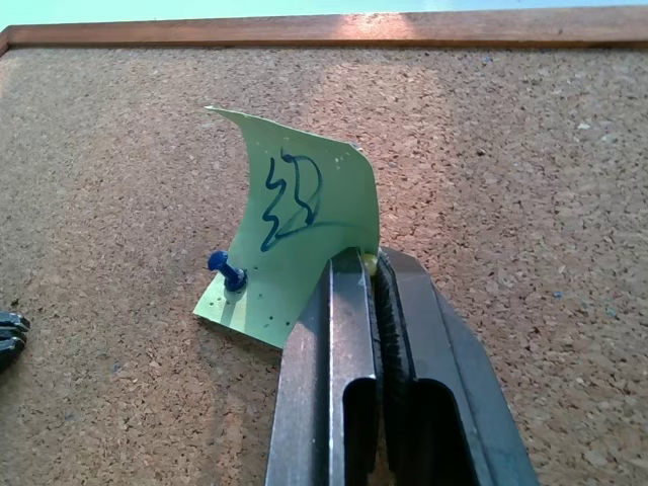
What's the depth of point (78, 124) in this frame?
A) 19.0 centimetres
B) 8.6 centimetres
A)
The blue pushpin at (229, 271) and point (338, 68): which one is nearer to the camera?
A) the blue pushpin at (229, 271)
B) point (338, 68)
A)
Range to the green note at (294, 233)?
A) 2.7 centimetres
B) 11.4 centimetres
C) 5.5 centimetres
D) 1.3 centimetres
B)
